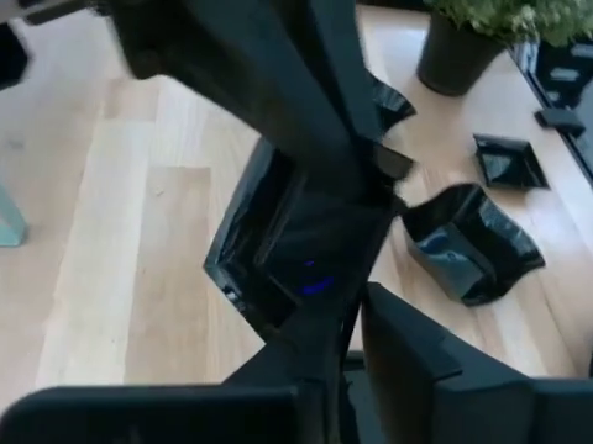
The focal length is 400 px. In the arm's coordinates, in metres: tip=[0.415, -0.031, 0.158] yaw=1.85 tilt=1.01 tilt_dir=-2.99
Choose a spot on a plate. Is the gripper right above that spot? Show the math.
Plate: pixel (278, 247)
Spot straight below the gripper: (273, 417)
Offset right in the image ≈ -0.019 m
Offset up in the image ≈ 0.014 m
Image right, in the arm's axes = (cos(yaw), sin(yaw)) = (cos(1.85), sin(1.85)) = (-0.276, 0.961)
Image up, in the arm's axes = (-sin(yaw), cos(yaw)) = (-0.961, -0.276)
Move = offset right × image right + offset up × image up = -0.019 × (-0.276, 0.961) + 0.014 × (-0.961, -0.276) = (-0.008, -0.022) m
Goal = tip + move = (0.415, -0.031) + (-0.008, -0.022) = (0.407, -0.053) m
Length of the move = √((-0.008)² + (-0.022)²) = 0.023 m
Lined up (within 0.02 m)? 0.023 ≥ 0.02, so no
